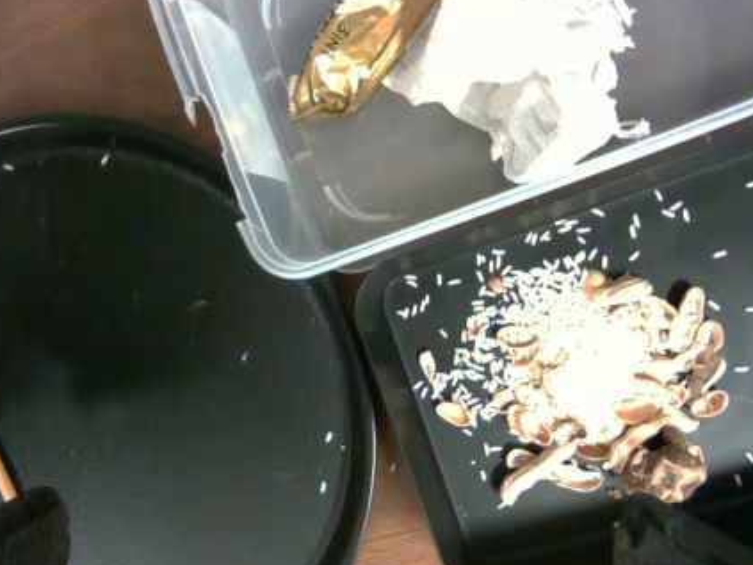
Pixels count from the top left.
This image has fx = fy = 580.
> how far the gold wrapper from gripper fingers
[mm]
256
